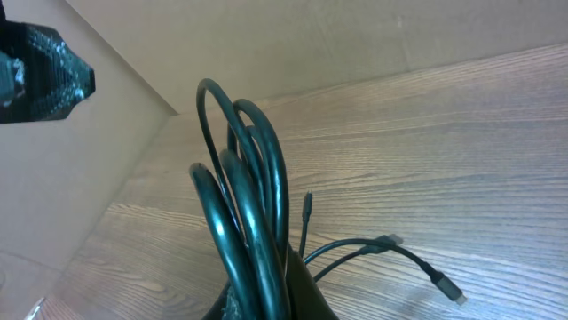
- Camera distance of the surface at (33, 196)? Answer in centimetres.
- Close to 79 centimetres.
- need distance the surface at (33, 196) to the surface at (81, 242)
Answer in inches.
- About 7 inches, straight-line.
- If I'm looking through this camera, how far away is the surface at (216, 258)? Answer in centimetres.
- Close to 57 centimetres.
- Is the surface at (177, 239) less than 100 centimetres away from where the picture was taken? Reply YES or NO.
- YES
